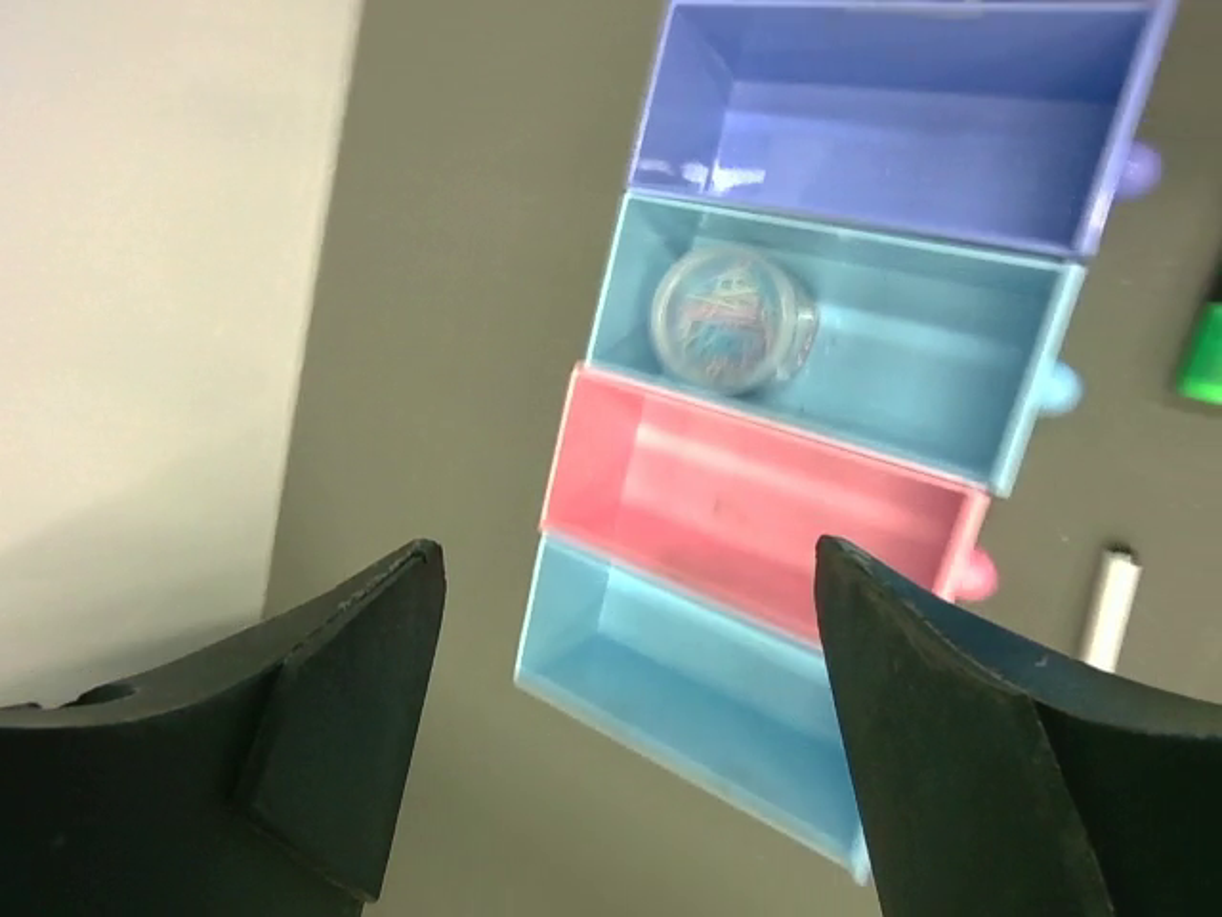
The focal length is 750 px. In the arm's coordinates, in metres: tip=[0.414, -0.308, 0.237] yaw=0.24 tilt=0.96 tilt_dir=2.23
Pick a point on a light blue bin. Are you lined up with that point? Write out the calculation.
Light blue bin: at (718, 698)
Spot straight below the gripper: (872, 489)
Error right in the image ≈ -0.071 m
Error up in the image ≈ -0.104 m
Image right, in the arm's axes = (cos(yaw), sin(yaw)) = (cos(0.24), sin(0.24)) = (0.971, 0.238)
Image up, in the arm's axes = (-sin(yaw), cos(yaw)) = (-0.238, 0.971)
Move = error right · image right + error up · image up = -0.071 · (0.971, 0.238) + (-0.104) · (-0.238, 0.971) = (-0.044, -0.118) m
Target = tip + move = (0.414, -0.308) + (-0.044, -0.118) = (0.370, -0.426) m
Distance to move = √((-0.044)² + (-0.118)²) = 0.126 m
Lined up (within 0.02 m)? 0.126 ≥ 0.02, so no
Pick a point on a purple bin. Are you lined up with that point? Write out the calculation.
Purple bin: at (951, 119)
Spot straight below the gripper: (872, 489)
Error right in the image ≈ 0.033 m
Error up in the image ≈ 0.152 m
Image right, in the arm's axes = (cos(yaw), sin(yaw)) = (cos(0.24), sin(0.24)) = (0.971, 0.238)
Image up, in the arm's axes = (-sin(yaw), cos(yaw)) = (-0.238, 0.971)
Move = error right · image right + error up · image up = 0.033 · (0.971, 0.238) + 0.152 · (-0.238, 0.971) = (-0.004, 0.155) m
Target = tip + move = (0.414, -0.308) + (-0.004, 0.155) = (0.410, -0.153) m
Distance to move = √((-0.004)² + 0.155²) = 0.155 m
Lined up (within 0.02 m)? 0.155 ≥ 0.02, so no
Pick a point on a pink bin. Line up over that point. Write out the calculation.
Pink bin: at (711, 497)
Spot straight below the gripper: (872, 489)
Error right in the image ≈ -0.077 m
Error up in the image ≈ -0.006 m
Image right, in the arm's axes = (cos(yaw), sin(yaw)) = (cos(0.24), sin(0.24)) = (0.971, 0.238)
Image up, in the arm's axes = (-sin(yaw), cos(yaw)) = (-0.238, 0.971)
Move = error right · image right + error up · image up = -0.077 · (0.971, 0.238) + (-0.006) · (-0.238, 0.971) = (-0.073, -0.024) m
Target = tip + move = (0.414, -0.308) + (-0.073, -0.024) = (0.341, -0.332) m
Distance to move = √((-0.073)² + (-0.024)²) = 0.077 m
Lined up to begin with (within 0.02 m)? 0.077 ≥ 0.02, so no
